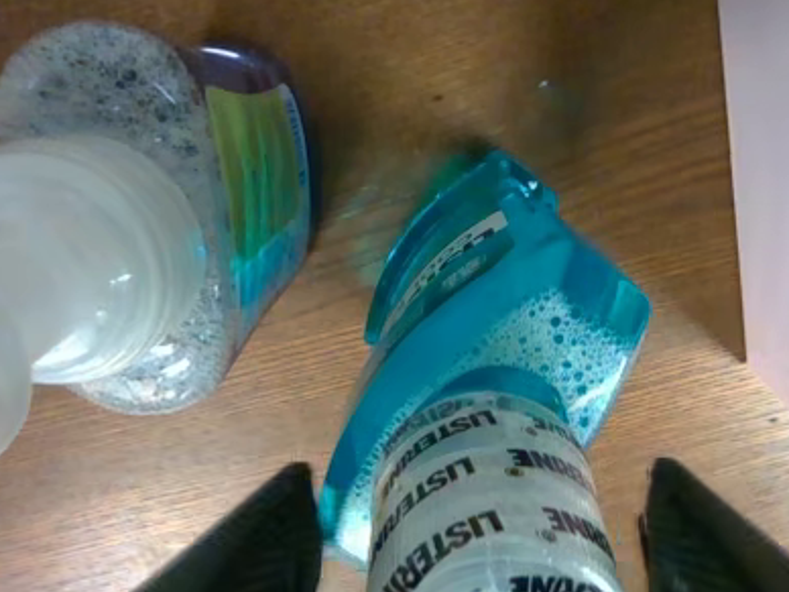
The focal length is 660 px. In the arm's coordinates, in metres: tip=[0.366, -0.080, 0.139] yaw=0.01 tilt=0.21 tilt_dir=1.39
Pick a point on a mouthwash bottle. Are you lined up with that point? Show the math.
Mouthwash bottle: at (511, 314)
Where the gripper would land: (469, 253)
Error right in the picture ≈ 0.006 m
Error up in the picture ≈ 0.020 m, ignoring height (the point only appears below the landing spot because of the viewpoint)
Picture right, in the arm's axes = (cos(yaw), sin(yaw)) = (cos(0.01), sin(0.01)) = (1.000, 0.010)
Picture up, in the arm's axes = (-sin(yaw), cos(yaw)) = (-0.010, 1.000)
Move = error right · picture right + error up · picture up = 0.006 · (1.000, 0.010) + 0.020 · (-0.010, 1.000) = (0.006, 0.020) m
New position = tip + move = (0.366, -0.080) + (0.006, 0.020) = (0.372, -0.060) m
Distance to move = √(0.006² + 0.020²) = 0.021 m
Lined up (within 0.02 m)? 0.021 ≥ 0.02, so no
